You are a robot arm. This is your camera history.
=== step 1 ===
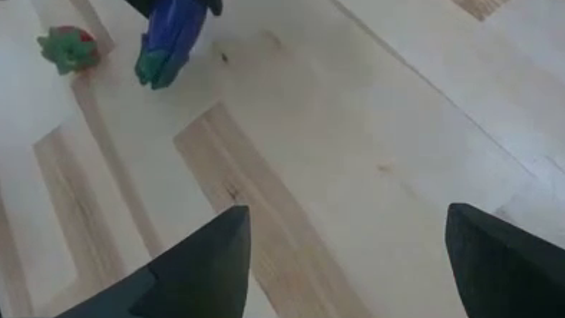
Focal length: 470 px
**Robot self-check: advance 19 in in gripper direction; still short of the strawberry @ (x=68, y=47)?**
No

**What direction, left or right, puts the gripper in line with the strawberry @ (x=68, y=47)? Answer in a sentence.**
To line up with the strawberry @ (x=68, y=47), the gripper must shift left.

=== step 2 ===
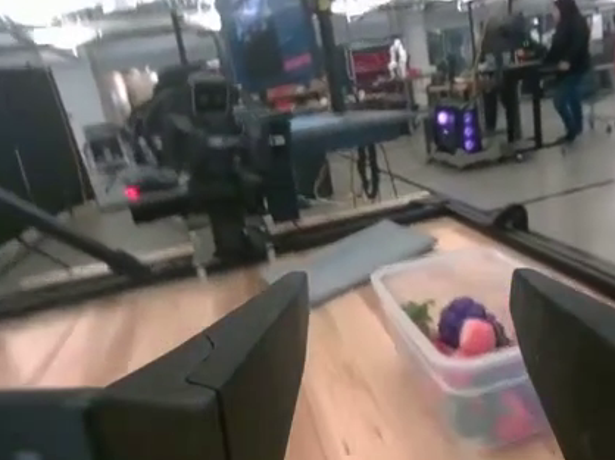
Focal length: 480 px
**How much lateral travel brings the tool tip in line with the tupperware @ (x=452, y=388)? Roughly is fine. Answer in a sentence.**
The arm's lateral step to align the jaws with the tupperware @ (x=452, y=388) is 2 in to the right.

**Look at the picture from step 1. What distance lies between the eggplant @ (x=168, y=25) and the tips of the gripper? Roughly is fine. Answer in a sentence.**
The eggplant @ (x=168, y=25) sits 8 in from the gripper's fingertips.

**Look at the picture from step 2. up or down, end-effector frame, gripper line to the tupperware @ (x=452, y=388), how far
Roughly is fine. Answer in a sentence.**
Aligning the fingers with the tupperware @ (x=452, y=388), as seen in the wrist camera, takes a vertical move of 6 in down.

